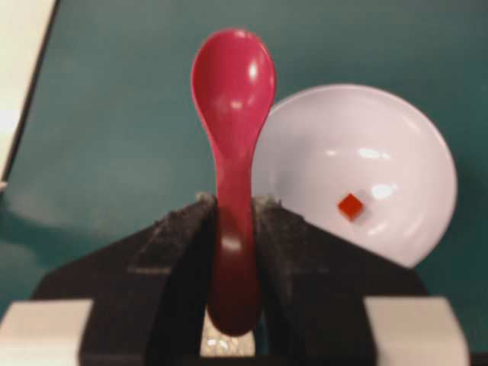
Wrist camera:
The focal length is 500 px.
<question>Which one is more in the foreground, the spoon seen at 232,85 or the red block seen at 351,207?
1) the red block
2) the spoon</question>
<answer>2</answer>
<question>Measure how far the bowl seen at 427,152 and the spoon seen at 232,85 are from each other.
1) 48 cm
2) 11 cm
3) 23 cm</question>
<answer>3</answer>
